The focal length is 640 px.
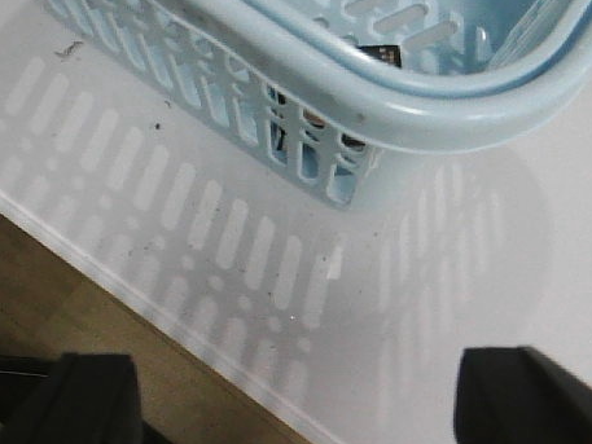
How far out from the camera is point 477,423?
100 millimetres

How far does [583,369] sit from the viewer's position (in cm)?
35.4

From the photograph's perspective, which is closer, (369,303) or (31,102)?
(369,303)

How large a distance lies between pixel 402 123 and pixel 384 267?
188mm

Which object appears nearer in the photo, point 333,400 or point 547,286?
point 333,400

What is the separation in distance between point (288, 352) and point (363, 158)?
0.413ft

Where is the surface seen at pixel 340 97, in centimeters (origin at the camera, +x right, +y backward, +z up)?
(1.3, -19.0, 3.7)

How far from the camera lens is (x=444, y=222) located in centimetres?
37.7

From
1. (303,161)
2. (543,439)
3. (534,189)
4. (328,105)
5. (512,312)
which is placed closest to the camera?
(543,439)

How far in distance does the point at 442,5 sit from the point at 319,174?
0.166 metres

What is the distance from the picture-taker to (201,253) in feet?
1.184

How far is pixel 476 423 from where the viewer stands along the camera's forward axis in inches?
3.98

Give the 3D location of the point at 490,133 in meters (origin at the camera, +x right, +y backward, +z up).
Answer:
(0.058, -0.194, 0.026)

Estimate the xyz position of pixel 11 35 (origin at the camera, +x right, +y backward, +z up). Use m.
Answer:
(-0.177, -0.397, 0.116)

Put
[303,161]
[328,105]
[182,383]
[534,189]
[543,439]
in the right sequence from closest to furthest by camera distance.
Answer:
[543,439], [328,105], [303,161], [534,189], [182,383]

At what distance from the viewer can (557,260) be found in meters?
0.373

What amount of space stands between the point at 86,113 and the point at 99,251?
0.288ft

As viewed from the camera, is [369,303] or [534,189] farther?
[534,189]

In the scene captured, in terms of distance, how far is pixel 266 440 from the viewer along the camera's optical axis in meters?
1.084

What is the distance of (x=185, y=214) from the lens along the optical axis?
368 mm

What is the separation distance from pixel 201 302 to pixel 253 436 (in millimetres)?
800

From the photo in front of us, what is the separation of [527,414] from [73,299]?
3.744 ft

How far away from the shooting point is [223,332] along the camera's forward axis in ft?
1.141
